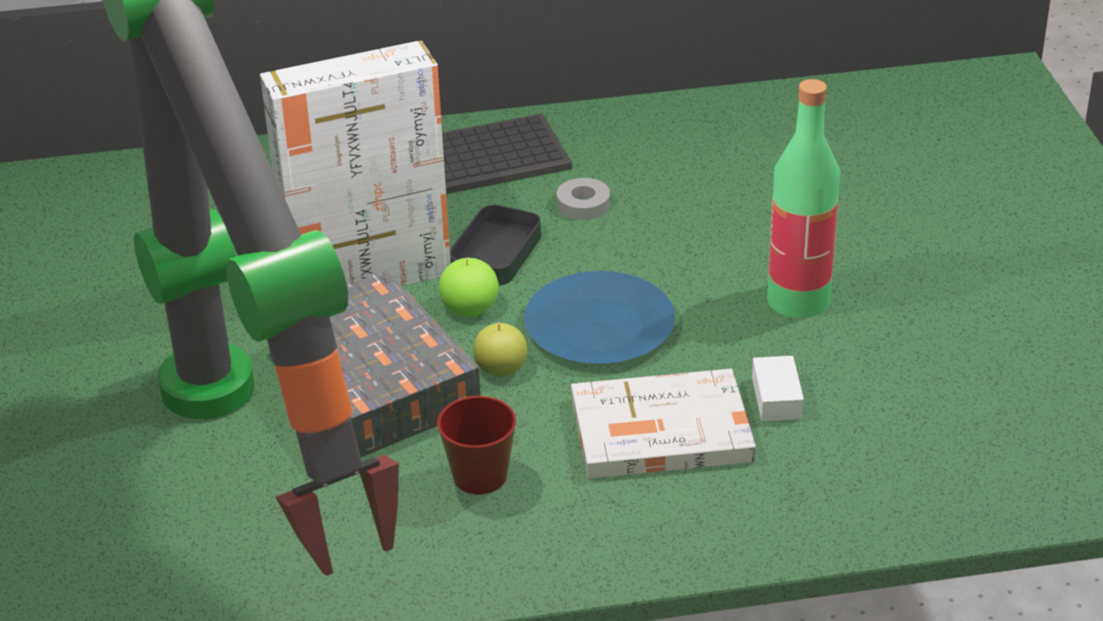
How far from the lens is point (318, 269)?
6.099ft

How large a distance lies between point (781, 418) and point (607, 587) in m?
0.328

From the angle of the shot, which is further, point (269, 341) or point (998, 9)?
point (998, 9)

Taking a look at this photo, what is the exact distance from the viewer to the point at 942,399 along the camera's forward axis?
2278mm

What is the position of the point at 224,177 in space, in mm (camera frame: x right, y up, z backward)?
(-308, 125, -1880)

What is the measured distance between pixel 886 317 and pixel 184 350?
83.1 cm

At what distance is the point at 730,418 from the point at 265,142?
86.0cm

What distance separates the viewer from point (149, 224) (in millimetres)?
2591

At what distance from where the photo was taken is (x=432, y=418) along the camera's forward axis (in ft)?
7.385

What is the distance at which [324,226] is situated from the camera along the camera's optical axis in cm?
237.8

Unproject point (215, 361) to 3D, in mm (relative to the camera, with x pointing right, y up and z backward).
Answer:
(-381, -58, -2262)

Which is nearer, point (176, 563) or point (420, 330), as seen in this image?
point (176, 563)

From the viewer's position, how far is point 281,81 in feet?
7.484

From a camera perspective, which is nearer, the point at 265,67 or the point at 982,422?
the point at 982,422

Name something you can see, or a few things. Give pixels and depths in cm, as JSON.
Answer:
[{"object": "box", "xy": [396, 363], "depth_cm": 225.5}]

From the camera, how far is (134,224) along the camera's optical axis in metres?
2.592

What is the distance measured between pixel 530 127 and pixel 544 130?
0.024 m

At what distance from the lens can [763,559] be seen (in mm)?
2082
